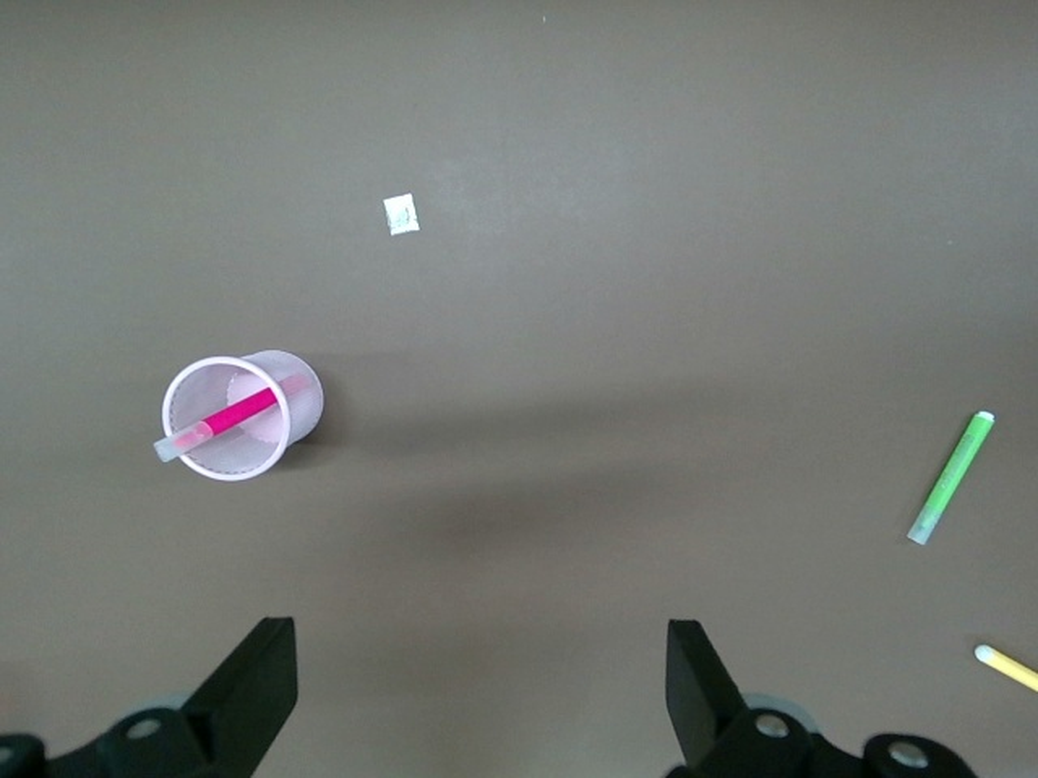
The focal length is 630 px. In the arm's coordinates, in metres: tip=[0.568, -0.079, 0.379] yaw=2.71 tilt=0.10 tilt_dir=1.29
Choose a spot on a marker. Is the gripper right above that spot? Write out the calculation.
Marker: at (232, 415)
Going straight down, the gripper lands at: (504, 383)
Error right in the picture ≈ -0.200 m
Error up in the picture ≈ -0.006 m
Picture right, in the arm's axes = (cos(yaw), sin(yaw)) = (cos(2.71), sin(2.71)) = (-0.908, 0.418)
Picture up, in the arm's axes = (-sin(yaw), cos(yaw)) = (-0.418, -0.908)
Move = error right × picture right + error up × picture up = -0.200 × (-0.908, 0.418) + (-0.006) × (-0.418, -0.908) = (0.184, -0.078) m
New position = tip + move = (0.568, -0.079) + (0.184, -0.078) = (0.752, -0.157) m
Length of the move = √(0.184² + (-0.078)²) = 0.200 m
Lined up (within 0.02 m)? 0.200 ≥ 0.02, so no
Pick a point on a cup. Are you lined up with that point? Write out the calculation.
Cup: at (294, 425)
Going straight down, the gripper lands at: (504, 383)
Error right in the picture ≈ -0.158 m
Error up in the picture ≈ -0.016 m
Picture right, in the arm's axes = (cos(yaw), sin(yaw)) = (cos(2.71), sin(2.71)) = (-0.908, 0.418)
Picture up, in the arm's axes = (-sin(yaw), cos(yaw)) = (-0.418, -0.908)
Move = error right × picture right + error up × picture up = -0.158 × (-0.908, 0.418) + (-0.016) × (-0.418, -0.908) = (0.150, -0.052) m
New position = tip + move = (0.568, -0.079) + (0.150, -0.052) = (0.718, -0.131) m
Length of the move = √(0.150² + (-0.052)²) = 0.159 m
Lined up (within 0.02 m)? 0.159 ≥ 0.02, so no
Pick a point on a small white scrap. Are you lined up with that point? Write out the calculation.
Small white scrap: at (401, 216)
Going straight down, the gripper lands at: (504, 383)
Error right in the picture ≈ -0.081 m
Error up in the picture ≈ 0.140 m
Picture right, in the arm's axes = (cos(yaw), sin(yaw)) = (cos(2.71), sin(2.71)) = (-0.908, 0.418)
Picture up, in the arm's axes = (-sin(yaw), cos(yaw)) = (-0.418, -0.908)
Move = error right × picture right + error up × picture up = -0.081 × (-0.908, 0.418) + 0.140 × (-0.418, -0.908) = (0.015, -0.161) m
New position = tip + move = (0.568, -0.079) + (0.015, -0.161) = (0.583, -0.240) m
Length of the move = √(0.015² + (-0.161)²) = 0.162 m
Lined up (within 0.02 m)? 0.162 ≥ 0.02, so no
